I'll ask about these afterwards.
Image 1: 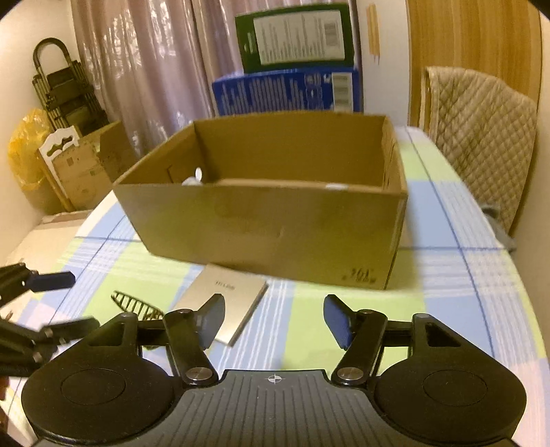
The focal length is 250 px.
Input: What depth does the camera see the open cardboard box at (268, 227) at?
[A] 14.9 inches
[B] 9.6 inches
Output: B
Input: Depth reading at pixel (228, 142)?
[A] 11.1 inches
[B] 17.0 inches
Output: B
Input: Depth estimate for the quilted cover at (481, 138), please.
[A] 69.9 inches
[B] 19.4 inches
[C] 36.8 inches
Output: B
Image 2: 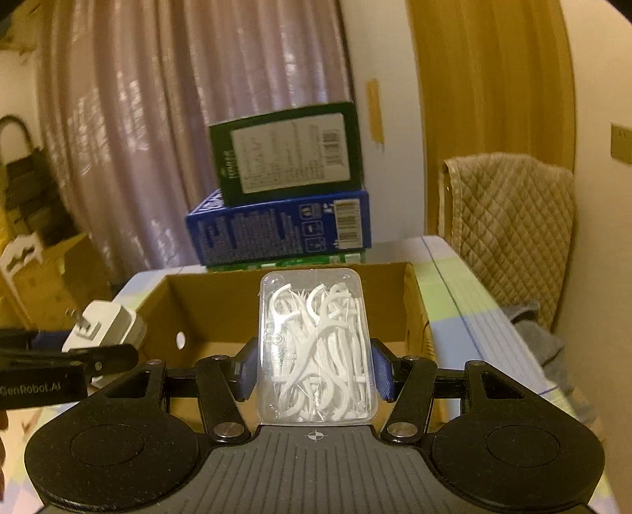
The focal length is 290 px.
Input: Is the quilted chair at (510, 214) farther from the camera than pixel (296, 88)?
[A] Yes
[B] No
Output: B
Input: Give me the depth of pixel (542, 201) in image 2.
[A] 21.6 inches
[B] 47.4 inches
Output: A
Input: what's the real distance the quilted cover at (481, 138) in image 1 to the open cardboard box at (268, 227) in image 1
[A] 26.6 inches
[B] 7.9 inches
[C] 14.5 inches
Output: A
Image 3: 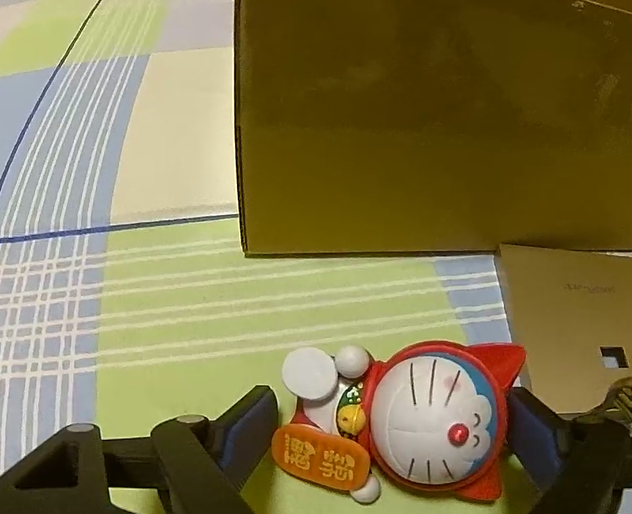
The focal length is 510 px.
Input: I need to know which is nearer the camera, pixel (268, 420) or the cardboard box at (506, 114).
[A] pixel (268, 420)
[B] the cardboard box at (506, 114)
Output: A
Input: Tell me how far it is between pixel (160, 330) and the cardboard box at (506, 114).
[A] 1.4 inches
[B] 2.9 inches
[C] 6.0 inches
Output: C
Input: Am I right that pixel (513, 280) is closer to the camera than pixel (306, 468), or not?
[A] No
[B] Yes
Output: A
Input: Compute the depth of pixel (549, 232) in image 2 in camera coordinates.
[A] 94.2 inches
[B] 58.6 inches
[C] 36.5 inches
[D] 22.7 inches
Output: D
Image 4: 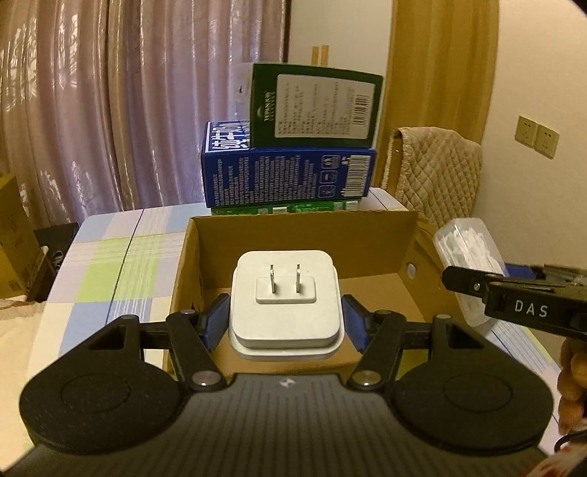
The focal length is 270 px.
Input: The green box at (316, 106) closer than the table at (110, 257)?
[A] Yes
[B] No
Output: A
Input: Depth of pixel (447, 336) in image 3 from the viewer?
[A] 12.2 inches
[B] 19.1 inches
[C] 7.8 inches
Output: C
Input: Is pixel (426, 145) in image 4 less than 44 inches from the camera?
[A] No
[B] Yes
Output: B
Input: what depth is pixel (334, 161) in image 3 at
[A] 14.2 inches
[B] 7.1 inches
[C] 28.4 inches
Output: B
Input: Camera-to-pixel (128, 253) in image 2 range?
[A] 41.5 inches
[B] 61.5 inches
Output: B
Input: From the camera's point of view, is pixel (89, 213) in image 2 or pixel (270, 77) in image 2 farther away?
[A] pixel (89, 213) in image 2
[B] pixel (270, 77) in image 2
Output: A
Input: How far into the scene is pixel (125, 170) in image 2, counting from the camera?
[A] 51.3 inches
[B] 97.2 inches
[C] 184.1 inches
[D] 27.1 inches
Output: A
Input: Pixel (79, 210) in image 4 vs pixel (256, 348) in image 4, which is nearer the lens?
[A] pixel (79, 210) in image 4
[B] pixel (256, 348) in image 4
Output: B
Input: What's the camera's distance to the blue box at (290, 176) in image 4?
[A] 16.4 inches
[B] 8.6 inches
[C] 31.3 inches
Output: A
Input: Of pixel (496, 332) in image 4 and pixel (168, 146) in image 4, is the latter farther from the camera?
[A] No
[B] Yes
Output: B
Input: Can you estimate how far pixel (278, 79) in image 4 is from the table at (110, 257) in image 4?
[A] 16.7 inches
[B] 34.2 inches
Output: A
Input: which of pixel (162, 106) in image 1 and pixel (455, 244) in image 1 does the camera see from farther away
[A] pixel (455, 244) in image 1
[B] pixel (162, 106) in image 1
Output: B
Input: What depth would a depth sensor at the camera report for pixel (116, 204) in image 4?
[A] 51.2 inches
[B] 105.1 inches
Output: A
